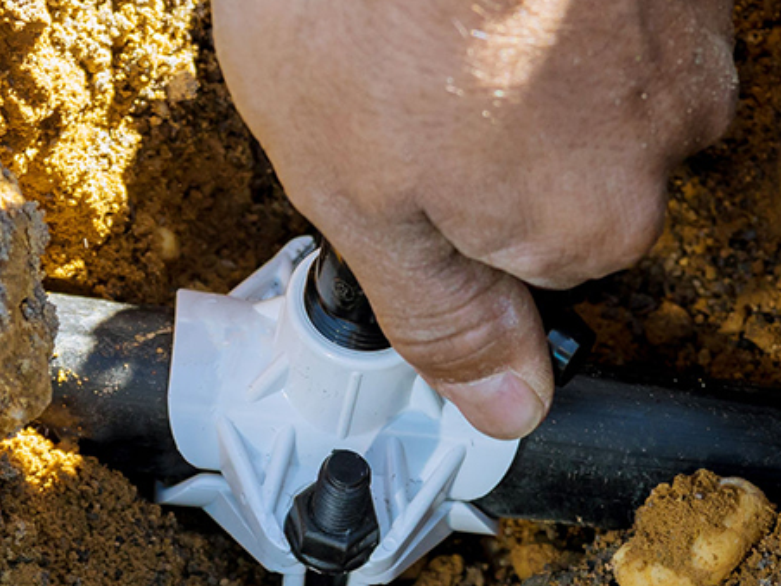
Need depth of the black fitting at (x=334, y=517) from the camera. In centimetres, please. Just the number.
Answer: 40.3
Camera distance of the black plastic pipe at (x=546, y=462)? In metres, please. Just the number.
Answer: 0.424
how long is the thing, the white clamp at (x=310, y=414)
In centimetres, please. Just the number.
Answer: 8.6
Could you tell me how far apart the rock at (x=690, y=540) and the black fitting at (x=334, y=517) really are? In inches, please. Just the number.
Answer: 3.0
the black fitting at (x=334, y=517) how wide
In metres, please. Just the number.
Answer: 0.019
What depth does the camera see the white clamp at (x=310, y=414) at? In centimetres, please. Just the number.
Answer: 42.4
